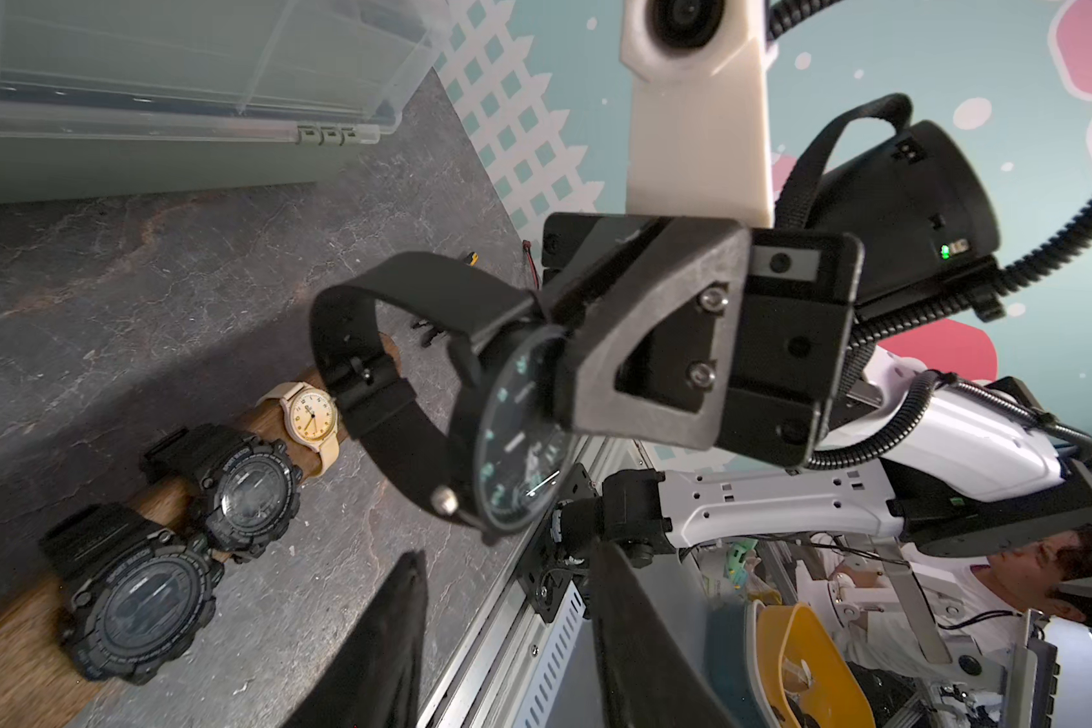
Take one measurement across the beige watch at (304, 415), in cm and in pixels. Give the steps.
Real size ≈ 5.7 cm
Opposite edges: (283, 383), (334, 460)
Size in pixels = √((334 − 283)² + (460 − 383)²) = 92 px
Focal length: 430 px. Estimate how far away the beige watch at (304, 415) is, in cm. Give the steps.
Depth = focal length × real size ÷ size in pixels = 430 × 5.7 ÷ 92 = 26.6 cm
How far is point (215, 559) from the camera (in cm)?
20.6
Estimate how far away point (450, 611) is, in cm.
39.1
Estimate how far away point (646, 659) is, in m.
0.063
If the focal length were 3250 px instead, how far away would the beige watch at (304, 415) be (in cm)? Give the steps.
Depth = focal length × real size ÷ size in pixels = 3250 × 5.7 ÷ 92 = 201.4 cm
